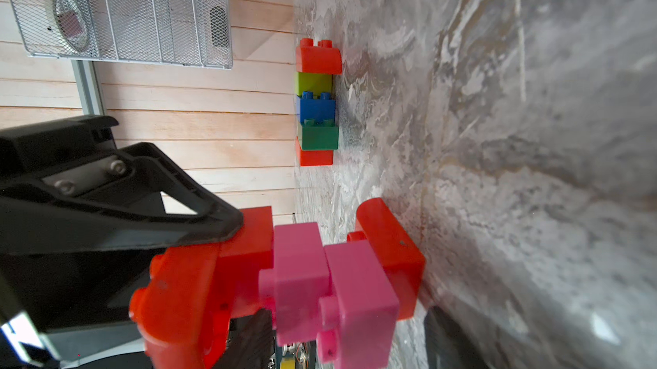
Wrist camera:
**Question:** Cropping away the lower part of the picture bit by bit, which of the pink brick at (x=358, y=316) or the red lego brick at (x=317, y=59) is the last to remain?
**Answer:** The red lego brick.

**Question:** If the gripper ignored the item closer to the image's top edge, which of the red lego brick at (x=317, y=59) or the pink brick at (x=358, y=316) would it pick?
**Answer:** The pink brick.

